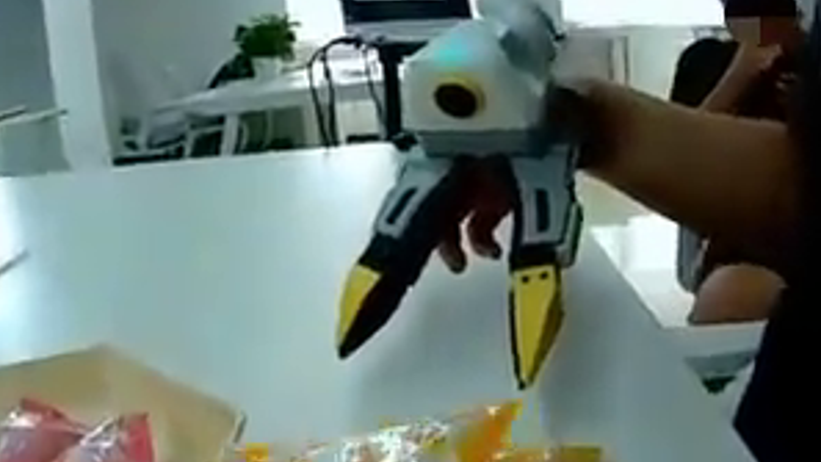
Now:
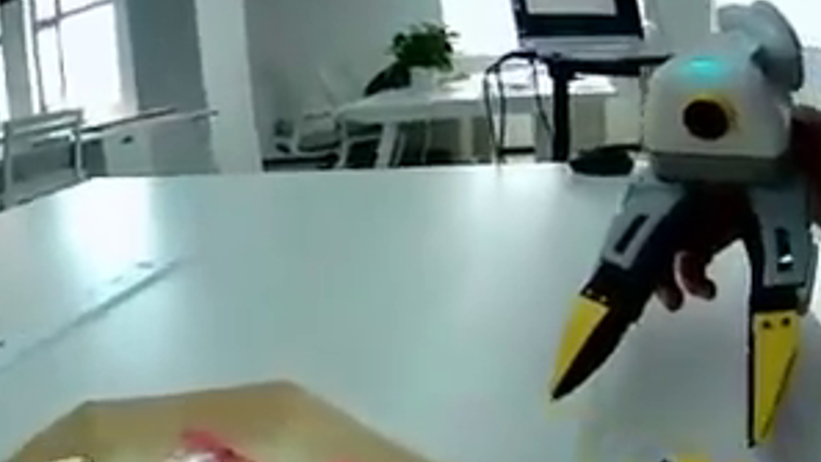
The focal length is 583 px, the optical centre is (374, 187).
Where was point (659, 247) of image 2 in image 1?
[429, 216]
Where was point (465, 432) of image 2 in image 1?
[266, 385]
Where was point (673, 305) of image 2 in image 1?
[457, 267]
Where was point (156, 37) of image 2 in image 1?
[4, 37]
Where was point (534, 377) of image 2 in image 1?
[334, 334]
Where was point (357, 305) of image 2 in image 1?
[179, 282]
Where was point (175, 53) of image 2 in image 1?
[23, 53]
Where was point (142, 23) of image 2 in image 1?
out of view
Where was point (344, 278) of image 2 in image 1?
[169, 259]
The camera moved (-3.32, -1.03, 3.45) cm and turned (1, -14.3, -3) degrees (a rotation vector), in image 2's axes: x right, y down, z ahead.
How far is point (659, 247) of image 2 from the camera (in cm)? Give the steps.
In image 1: (429, 216)
Lens distortion: too large to triangulate
Depth ≈ 26.2 cm
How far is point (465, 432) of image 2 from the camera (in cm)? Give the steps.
In image 1: (266, 385)
Lens distortion: too large to triangulate
Depth ≈ 26.8 cm
